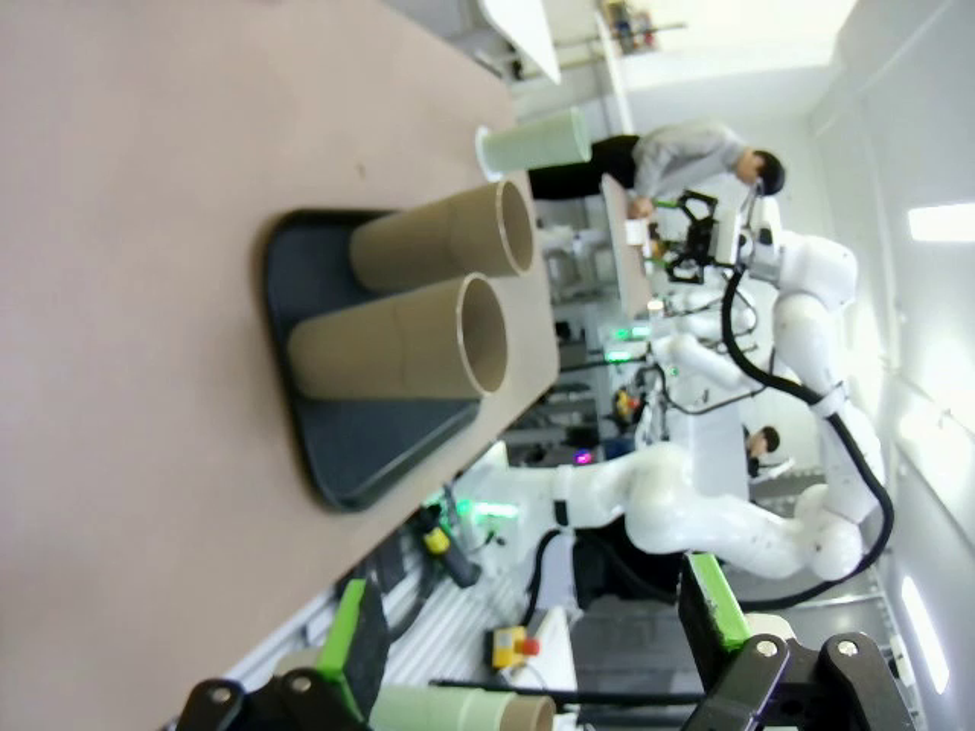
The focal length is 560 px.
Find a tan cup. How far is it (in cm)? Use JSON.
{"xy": [431, 341], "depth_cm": 35.2}
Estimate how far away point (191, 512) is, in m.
0.32
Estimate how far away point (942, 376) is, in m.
2.74
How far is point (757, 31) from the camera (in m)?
3.22
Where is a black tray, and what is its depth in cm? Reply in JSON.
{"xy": [360, 445], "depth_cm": 49.5}
